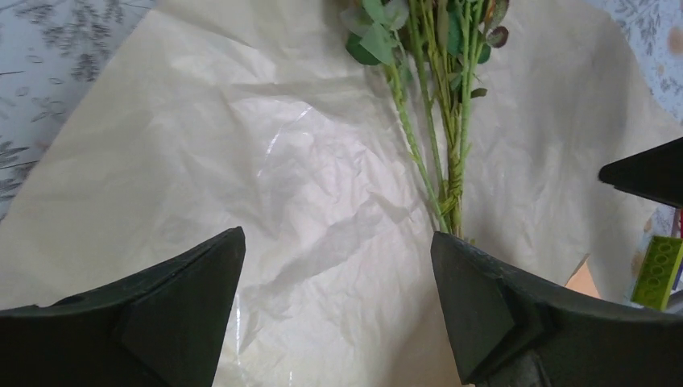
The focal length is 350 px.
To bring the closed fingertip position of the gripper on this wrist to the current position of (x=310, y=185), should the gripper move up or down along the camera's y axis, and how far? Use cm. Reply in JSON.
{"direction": "up", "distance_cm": 2.8}

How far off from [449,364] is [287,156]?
0.247m

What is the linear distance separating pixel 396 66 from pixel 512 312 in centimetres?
23.3

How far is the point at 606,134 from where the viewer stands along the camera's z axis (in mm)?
412

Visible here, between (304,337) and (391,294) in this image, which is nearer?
(304,337)

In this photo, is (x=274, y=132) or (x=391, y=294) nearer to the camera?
(x=274, y=132)

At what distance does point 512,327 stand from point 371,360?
0.243 m

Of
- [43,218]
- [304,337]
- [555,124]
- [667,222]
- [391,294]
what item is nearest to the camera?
[43,218]

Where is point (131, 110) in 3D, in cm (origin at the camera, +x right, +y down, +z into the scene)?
(-13.5, -5.6, 22.0)

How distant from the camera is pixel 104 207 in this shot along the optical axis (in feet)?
0.719

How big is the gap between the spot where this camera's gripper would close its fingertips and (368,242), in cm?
14.7

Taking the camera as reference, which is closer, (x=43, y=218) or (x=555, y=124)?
(x=43, y=218)

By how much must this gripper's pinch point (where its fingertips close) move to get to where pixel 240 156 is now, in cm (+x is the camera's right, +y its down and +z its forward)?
(-7.2, -4.8, 10.0)

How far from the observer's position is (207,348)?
0.356 ft

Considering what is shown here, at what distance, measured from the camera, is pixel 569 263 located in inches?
15.49

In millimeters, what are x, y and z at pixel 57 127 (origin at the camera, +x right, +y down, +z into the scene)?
(-175, -43, 209)

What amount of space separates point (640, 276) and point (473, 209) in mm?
301

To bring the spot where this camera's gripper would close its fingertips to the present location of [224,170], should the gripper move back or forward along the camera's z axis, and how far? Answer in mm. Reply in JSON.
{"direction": "forward", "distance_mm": 96}

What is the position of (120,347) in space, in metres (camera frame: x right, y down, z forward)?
(-0.043, 0.029, 0.067)

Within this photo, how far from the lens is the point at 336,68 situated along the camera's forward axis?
0.890 feet

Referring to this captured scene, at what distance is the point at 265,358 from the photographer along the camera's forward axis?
0.853 feet

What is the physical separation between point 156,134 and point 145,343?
0.607ft

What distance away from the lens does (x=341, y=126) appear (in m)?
0.277

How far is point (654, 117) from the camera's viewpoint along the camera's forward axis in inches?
17.68

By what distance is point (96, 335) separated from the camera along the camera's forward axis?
2.38 inches

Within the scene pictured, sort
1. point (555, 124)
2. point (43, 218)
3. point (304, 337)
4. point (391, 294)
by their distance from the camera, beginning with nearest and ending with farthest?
1. point (43, 218)
2. point (304, 337)
3. point (391, 294)
4. point (555, 124)

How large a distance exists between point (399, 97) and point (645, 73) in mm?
382
